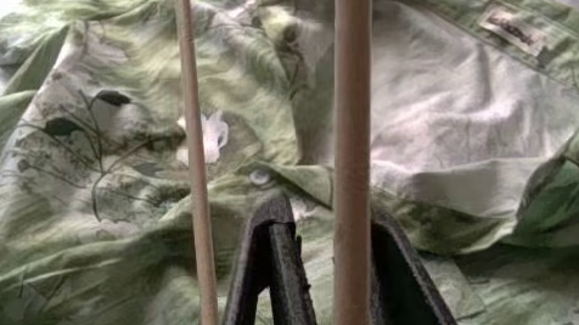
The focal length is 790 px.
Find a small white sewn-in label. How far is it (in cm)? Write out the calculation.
Position in the image: (496, 23)
Edges: (485, 13), (546, 47)
Span in the image = √((546 − 485)² + (47 − 13)²) = 70 px
True span ≈ 5.0 cm
Depth = focal length × true span / span in the image = 790 × 5.0 / 70 = 56.4 cm
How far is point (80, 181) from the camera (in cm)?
50.9
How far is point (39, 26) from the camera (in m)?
0.612
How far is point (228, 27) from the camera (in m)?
0.586
